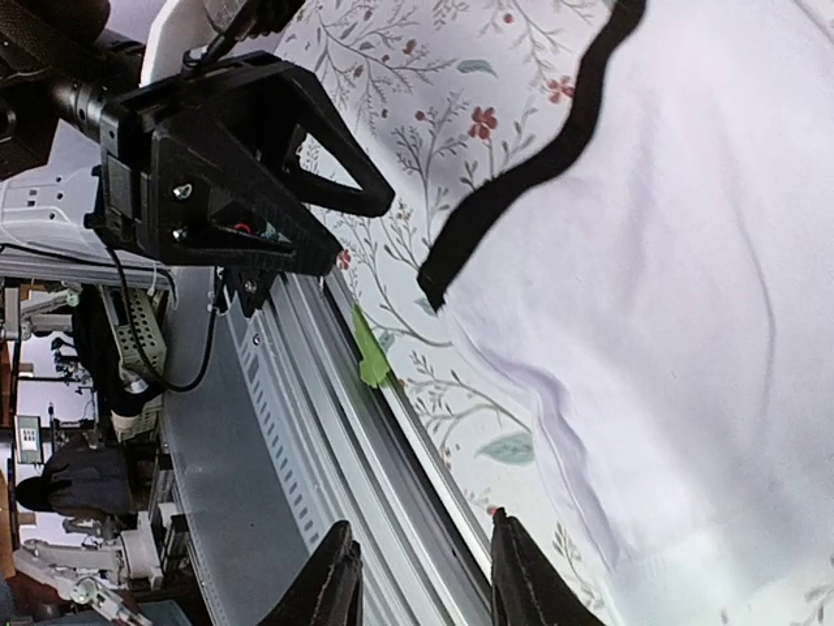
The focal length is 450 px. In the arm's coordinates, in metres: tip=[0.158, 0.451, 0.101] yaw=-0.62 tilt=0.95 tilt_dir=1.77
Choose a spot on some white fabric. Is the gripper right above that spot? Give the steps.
White fabric: pixel (649, 294)
Spot straight below the gripper: (597, 464)
Offset right in the picture ≈ 0.028 m
Offset up in the picture ≈ 0.062 m
Picture right, in the arm's axes = (cos(yaw), sin(yaw)) = (cos(-0.62), sin(-0.62)) = (0.814, -0.581)
Picture up, in the arm's axes = (-sin(yaw), cos(yaw)) = (0.581, 0.814)
Move = offset right * picture right + offset up * picture up = 0.028 * (0.814, -0.581) + 0.062 * (0.581, 0.814) = (0.059, 0.034) m
Target = tip + move = (0.158, 0.451) + (0.059, 0.034) = (0.217, 0.485) m
Length of the move = sqrt(0.059^2 + 0.034^2) = 0.068 m
Lined up (within 0.02 m)? 0.068 >= 0.02, so no
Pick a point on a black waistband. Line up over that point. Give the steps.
Black waistband: pixel (485, 205)
Spot straight below the gripper: (597, 464)
Offset right in the picture ≈ -0.024 m
Offset up in the picture ≈ 0.102 m
Picture right, in the arm's axes = (cos(yaw), sin(yaw)) = (cos(-0.62), sin(-0.62)) = (0.814, -0.581)
Picture up, in the arm's axes = (-sin(yaw), cos(yaw)) = (0.581, 0.814)
Move = offset right * picture right + offset up * picture up = -0.024 * (0.814, -0.581) + 0.102 * (0.581, 0.814) = (0.040, 0.097) m
Target = tip + move = (0.158, 0.451) + (0.040, 0.097) = (0.198, 0.548) m
Length of the move = sqrt(0.040^2 + 0.097^2) = 0.105 m
Lined up before the move (within 0.02 m)? 0.105 >= 0.02, so no
